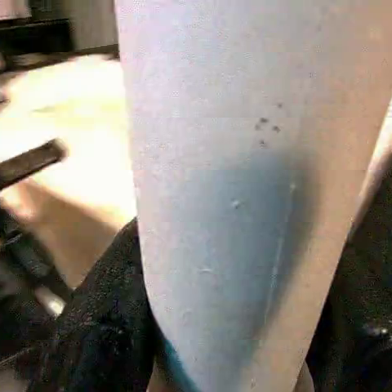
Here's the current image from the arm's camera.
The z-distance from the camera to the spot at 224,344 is 66 mm.
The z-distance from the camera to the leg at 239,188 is 51 mm.
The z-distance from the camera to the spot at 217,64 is 43 mm.
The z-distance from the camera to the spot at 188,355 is 70 mm.
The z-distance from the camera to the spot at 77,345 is 59 mm.
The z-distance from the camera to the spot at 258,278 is 58 mm.
